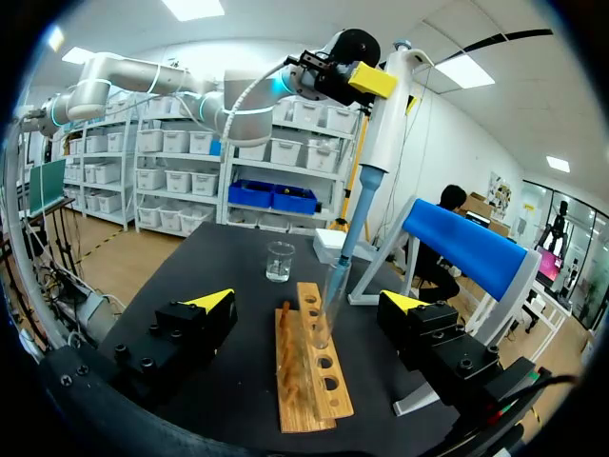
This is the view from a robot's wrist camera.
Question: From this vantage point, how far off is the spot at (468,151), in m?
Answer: about 2.52 meters

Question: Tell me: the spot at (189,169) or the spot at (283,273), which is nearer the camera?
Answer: the spot at (283,273)

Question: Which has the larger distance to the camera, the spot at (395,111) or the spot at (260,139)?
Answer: the spot at (260,139)

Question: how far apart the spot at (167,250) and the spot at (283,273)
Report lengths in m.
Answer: about 1.82 meters

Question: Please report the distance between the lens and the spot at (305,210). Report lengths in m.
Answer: about 1.90 meters

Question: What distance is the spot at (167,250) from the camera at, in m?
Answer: about 1.66 meters

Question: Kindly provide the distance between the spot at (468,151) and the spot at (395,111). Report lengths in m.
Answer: about 3.81 meters

